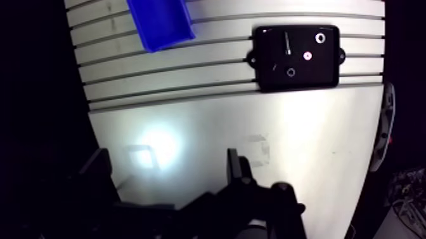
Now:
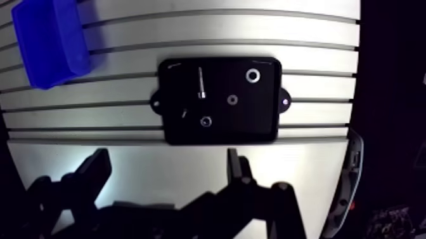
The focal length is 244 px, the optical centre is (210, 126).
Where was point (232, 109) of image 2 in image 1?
[308, 63]
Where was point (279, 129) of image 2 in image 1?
[340, 77]
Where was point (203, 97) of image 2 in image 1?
[288, 54]
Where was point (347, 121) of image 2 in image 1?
[381, 71]
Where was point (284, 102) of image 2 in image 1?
[341, 56]
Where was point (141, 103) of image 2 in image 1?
[237, 61]
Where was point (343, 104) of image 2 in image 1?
[378, 58]
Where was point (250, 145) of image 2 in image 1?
[321, 89]
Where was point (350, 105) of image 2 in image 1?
[382, 59]
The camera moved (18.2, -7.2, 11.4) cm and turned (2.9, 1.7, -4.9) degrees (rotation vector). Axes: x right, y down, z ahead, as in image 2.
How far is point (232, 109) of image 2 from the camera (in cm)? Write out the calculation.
Same point in image 1: (308, 63)
Lens distortion: too large to triangulate
Estimated depth ≈ 41.7 cm
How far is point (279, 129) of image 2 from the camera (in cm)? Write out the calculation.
Same point in image 1: (340, 77)
Lens distortion: too large to triangulate
Estimated depth ≈ 43.6 cm
